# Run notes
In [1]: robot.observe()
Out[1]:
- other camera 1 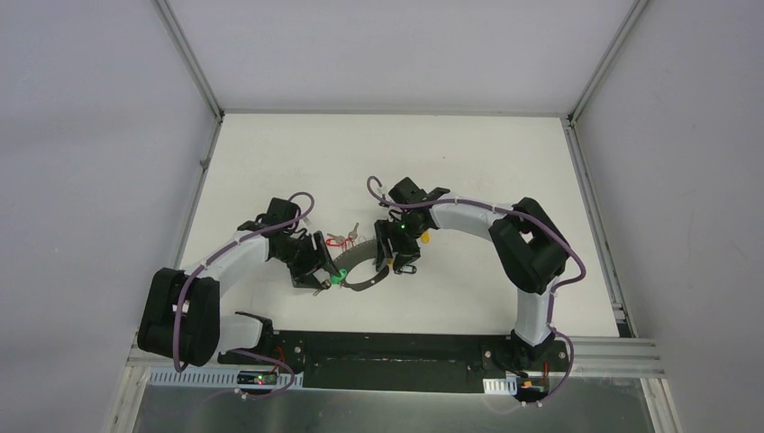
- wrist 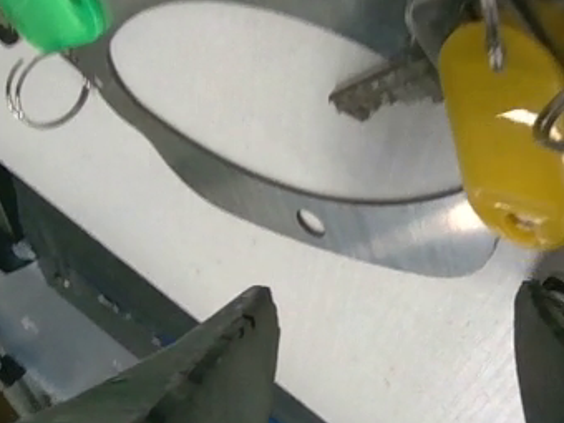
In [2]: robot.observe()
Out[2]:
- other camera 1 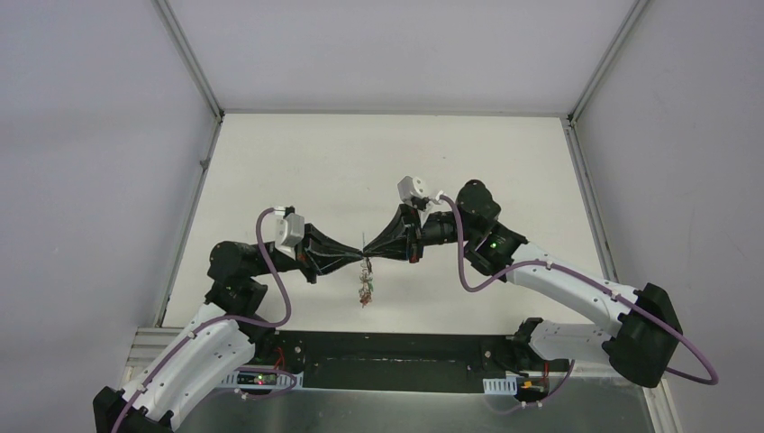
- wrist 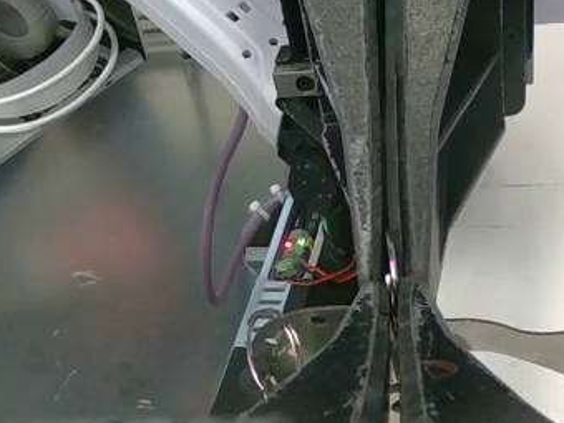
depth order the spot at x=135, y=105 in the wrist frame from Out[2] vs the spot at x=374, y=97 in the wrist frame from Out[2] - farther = The spot at x=135, y=105 in the wrist frame from Out[2]
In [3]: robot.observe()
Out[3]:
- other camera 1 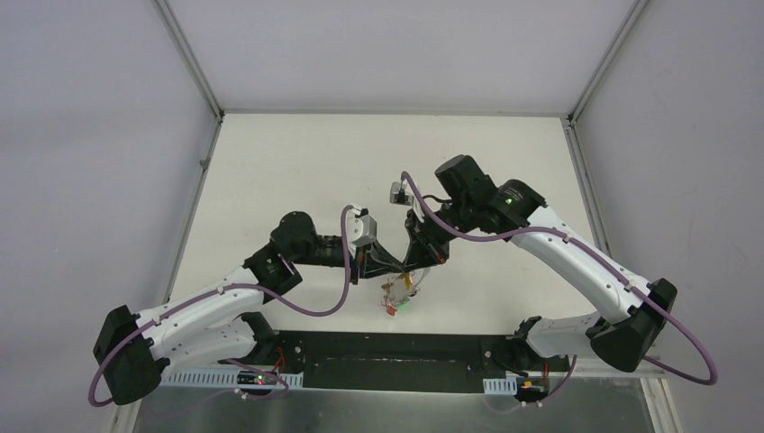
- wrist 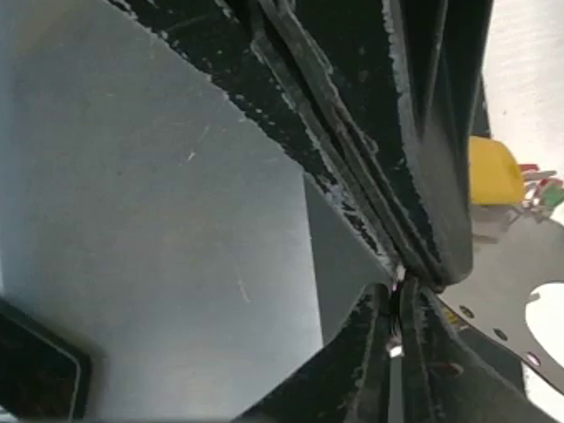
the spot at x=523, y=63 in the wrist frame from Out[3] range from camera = 0.365 meters
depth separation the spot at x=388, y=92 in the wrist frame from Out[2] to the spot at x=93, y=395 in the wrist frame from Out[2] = 0.368 meters
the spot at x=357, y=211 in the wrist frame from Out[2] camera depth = 0.158 meters
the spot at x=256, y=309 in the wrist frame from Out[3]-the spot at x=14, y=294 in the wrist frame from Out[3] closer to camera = The spot at x=256, y=309 in the wrist frame from Out[3]
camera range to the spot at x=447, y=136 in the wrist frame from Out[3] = 0.145 meters
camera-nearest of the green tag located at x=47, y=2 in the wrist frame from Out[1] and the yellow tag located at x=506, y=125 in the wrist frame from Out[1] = The yellow tag
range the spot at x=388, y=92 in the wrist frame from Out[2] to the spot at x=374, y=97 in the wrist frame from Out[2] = 0.004 meters
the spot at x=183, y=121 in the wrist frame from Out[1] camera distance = 0.196 meters
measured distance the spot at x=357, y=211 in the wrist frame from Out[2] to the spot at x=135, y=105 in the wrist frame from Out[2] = 0.635 meters
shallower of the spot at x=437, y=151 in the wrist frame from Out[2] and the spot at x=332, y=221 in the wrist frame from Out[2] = The spot at x=437, y=151 in the wrist frame from Out[2]
